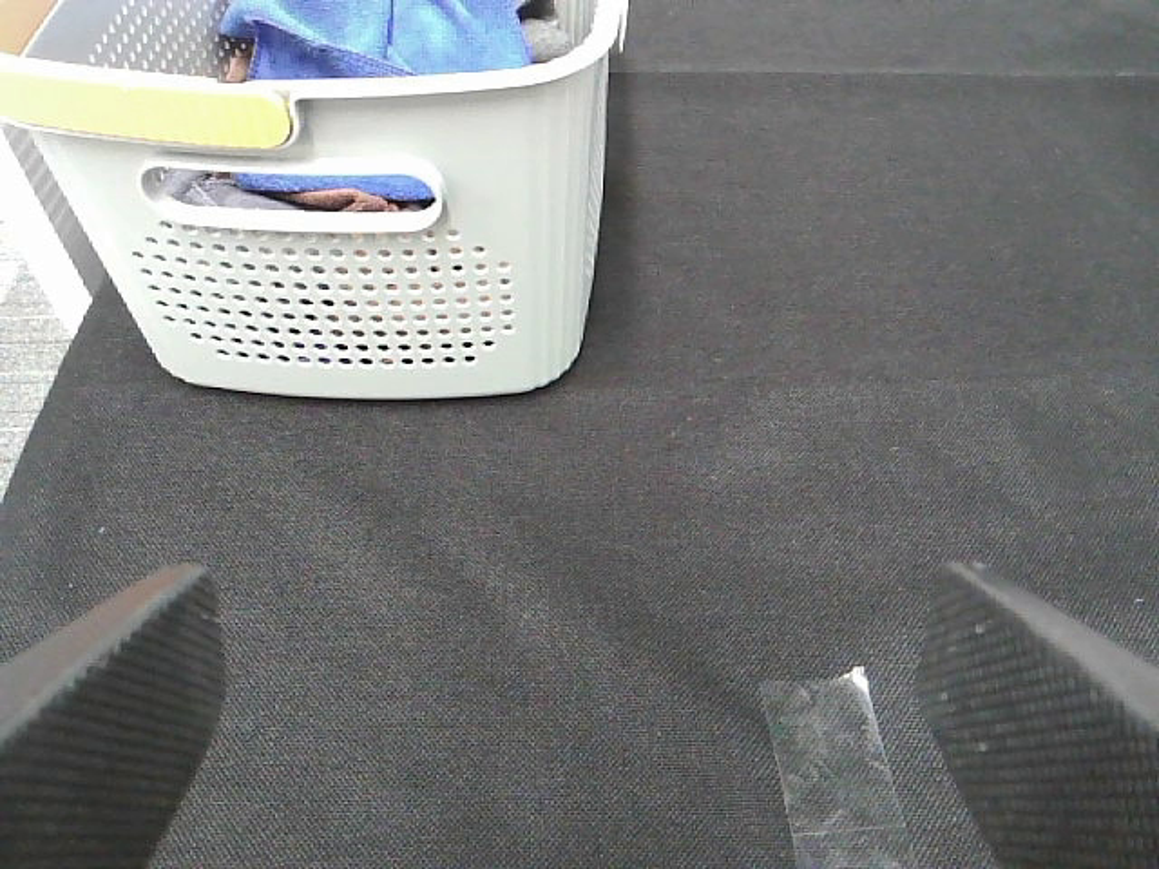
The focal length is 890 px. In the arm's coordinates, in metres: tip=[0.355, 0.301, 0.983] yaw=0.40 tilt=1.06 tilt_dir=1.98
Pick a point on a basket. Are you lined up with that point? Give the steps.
Basket: at (364, 272)
Going straight down, the gripper lands: below the image
Gap right in the image ≈ -0.092 m
Gap up in the image ≈ 0.241 m
Image right, in the arm's axes = (cos(yaw), sin(yaw)) = (cos(0.40), sin(0.40)) = (0.921, 0.389)
Image up, in the arm's axes = (-sin(yaw), cos(yaw)) = (-0.389, 0.921)
Move = gap right × image right + gap up × image up = -0.092 × (0.921, 0.389) + 0.241 × (-0.389, 0.921) = (-0.178, 0.186) m
Target = tip + move = (0.355, 0.301) + (-0.178, 0.186) = (0.177, 0.487) m
Length of the move = √((-0.178)² + 0.186²) = 0.257 m
Lined up (within 0.02 m)? 0.257 ≥ 0.02, so no
